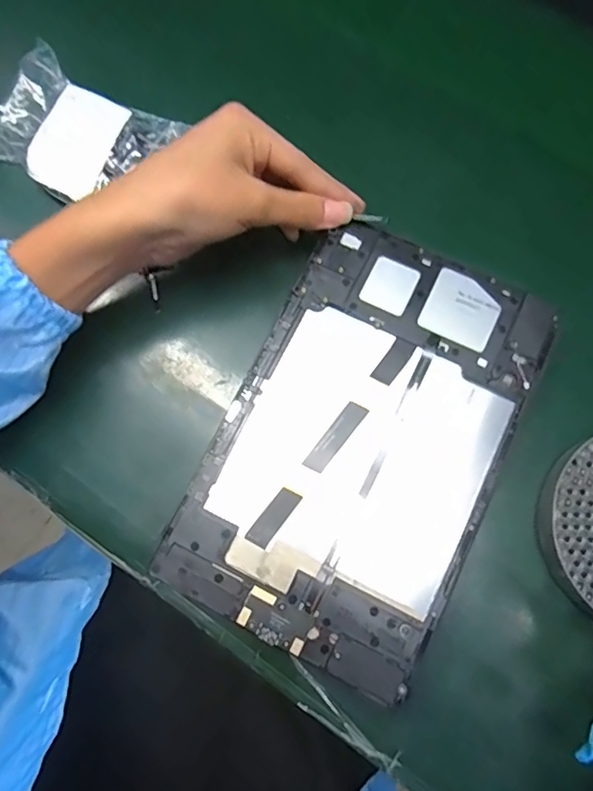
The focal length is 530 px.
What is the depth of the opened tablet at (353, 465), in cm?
29.8
